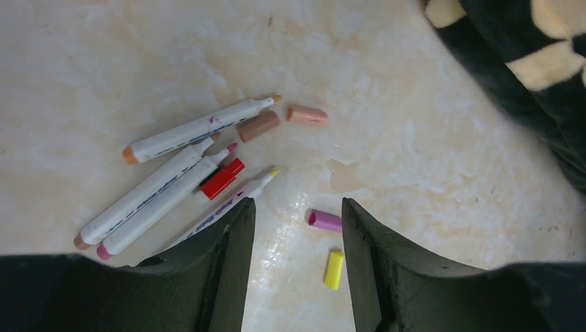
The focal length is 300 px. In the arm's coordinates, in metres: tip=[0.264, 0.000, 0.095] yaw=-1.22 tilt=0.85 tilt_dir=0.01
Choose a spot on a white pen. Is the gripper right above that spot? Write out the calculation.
White pen: at (251, 189)
Spot straight below the gripper: (260, 184)
Offset right in the image ≈ -0.008 m
Offset up in the image ≈ -0.004 m
Image right, in the arm's axes = (cos(yaw), sin(yaw)) = (cos(-1.22), sin(-1.22)) = (0.344, -0.939)
Image up, in the arm's axes = (-sin(yaw), cos(yaw)) = (0.939, 0.344)
Move = offset right · image right + offset up · image up = -0.008 · (0.344, -0.939) + (-0.004) · (0.939, 0.344) = (-0.007, 0.006) m
New position = tip + move = (0.264, 0.000) + (-0.007, 0.006) = (0.257, 0.006) m
Distance to move = √((-0.007)² + 0.006²) = 0.009 m
Lined up (within 0.02 m)? 0.009 < 0.02, so yes
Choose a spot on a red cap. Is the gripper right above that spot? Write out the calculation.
Red cap: at (214, 186)
Spot straight below the gripper: (260, 184)
Offset right in the image ≈ -0.034 m
Offset up in the image ≈ 0.001 m
Image right, in the arm's axes = (cos(yaw), sin(yaw)) = (cos(-1.22), sin(-1.22)) = (0.344, -0.939)
Image up, in the arm's axes = (-sin(yaw), cos(yaw)) = (0.939, 0.344)
Move = offset right · image right + offset up · image up = -0.034 · (0.344, -0.939) + 0.001 · (0.939, 0.344) = (-0.011, 0.032) m
New position = tip + move = (0.264, 0.000) + (-0.011, 0.032) = (0.253, 0.032) m
Distance to move = √((-0.011)² + 0.032²) = 0.034 m
Lined up (within 0.02 m)? 0.034 ≥ 0.02, so no
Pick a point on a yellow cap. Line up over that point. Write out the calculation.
Yellow cap: at (336, 255)
Spot straight below the gripper: (260, 184)
Offset right in the image ≈ 0.066 m
Offset up in the image ≈ -0.065 m
Image right, in the arm's axes = (cos(yaw), sin(yaw)) = (cos(-1.22), sin(-1.22)) = (0.344, -0.939)
Image up, in the arm's axes = (-sin(yaw), cos(yaw)) = (0.939, 0.344)
Move = offset right · image right + offset up · image up = 0.066 · (0.344, -0.939) + (-0.065) · (0.939, 0.344) = (-0.038, -0.084) m
New position = tip + move = (0.264, 0.000) + (-0.038, -0.084) = (0.226, -0.084) m
Distance to move = √((-0.038)² + (-0.084)²) = 0.092 m
Lined up to begin with (within 0.02 m)? 0.092 ≥ 0.02, so no
